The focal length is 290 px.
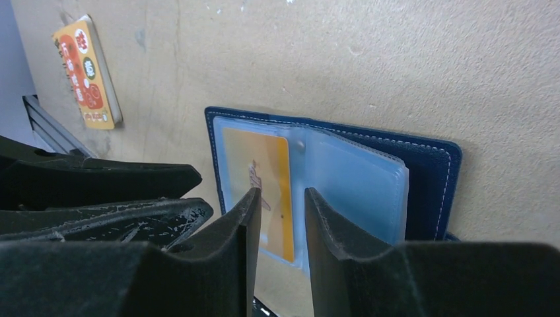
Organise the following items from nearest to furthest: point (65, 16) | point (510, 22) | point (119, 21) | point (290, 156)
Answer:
1. point (510, 22)
2. point (290, 156)
3. point (119, 21)
4. point (65, 16)

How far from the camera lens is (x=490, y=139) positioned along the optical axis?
109 millimetres

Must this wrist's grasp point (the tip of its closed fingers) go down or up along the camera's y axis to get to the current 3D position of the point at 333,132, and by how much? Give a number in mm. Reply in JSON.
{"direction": "up", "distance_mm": 31}

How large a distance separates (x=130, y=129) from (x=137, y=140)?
0.048 ft

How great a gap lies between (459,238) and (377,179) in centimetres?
5.0

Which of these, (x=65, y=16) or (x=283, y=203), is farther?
(x=65, y=16)

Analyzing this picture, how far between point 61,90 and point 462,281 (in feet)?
1.624

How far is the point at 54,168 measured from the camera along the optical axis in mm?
143

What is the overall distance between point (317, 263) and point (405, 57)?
3.52 inches

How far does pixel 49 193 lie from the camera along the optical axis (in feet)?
0.486

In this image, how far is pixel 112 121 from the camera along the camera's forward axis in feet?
0.957

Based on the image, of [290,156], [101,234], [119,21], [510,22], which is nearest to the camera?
[510,22]

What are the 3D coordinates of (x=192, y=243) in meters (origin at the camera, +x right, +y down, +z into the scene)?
(-0.025, 0.021, 0.077)

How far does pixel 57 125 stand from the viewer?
44.9 cm

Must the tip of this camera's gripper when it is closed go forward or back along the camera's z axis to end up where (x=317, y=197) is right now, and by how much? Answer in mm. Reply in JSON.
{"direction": "back", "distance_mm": 25}

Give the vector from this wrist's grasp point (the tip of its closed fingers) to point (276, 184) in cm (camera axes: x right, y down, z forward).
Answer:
(-0.4, -0.2, 2.3)

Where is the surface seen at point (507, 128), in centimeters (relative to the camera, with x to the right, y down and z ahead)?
(8.2, -1.3, 10.4)

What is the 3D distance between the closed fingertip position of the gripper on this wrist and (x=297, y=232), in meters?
0.039

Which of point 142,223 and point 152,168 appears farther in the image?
point 152,168

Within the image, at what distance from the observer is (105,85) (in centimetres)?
28.3

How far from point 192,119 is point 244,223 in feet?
0.497

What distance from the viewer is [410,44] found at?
11.5cm

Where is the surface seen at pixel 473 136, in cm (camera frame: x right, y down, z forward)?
(7.4, -1.1, 11.2)

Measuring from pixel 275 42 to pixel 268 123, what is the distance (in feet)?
0.144

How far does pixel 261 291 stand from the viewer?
24.2 cm

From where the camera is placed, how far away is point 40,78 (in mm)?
427

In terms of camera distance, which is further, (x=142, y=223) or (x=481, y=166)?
(x=142, y=223)
